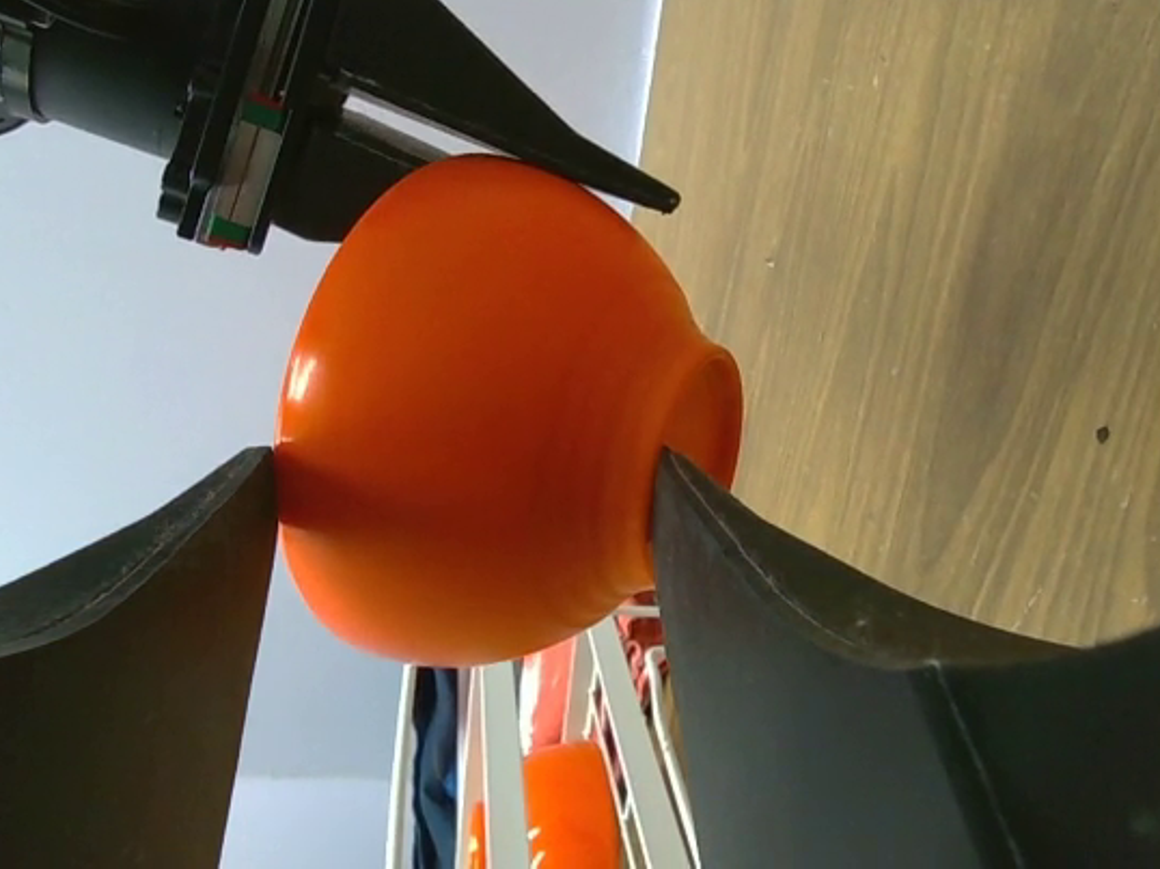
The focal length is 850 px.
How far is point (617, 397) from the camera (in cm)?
14.3
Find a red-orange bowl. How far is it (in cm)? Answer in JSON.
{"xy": [499, 395], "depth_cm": 13.9}
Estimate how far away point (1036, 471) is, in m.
0.190
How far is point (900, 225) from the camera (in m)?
0.256
